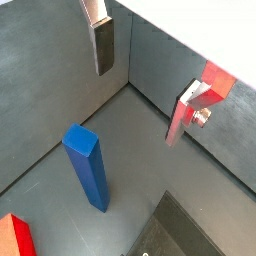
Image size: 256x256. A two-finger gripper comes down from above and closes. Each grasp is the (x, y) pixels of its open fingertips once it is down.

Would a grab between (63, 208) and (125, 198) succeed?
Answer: No

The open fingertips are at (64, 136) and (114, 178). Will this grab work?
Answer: Yes

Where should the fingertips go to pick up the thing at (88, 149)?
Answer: [[70, 191], [98, 130]]

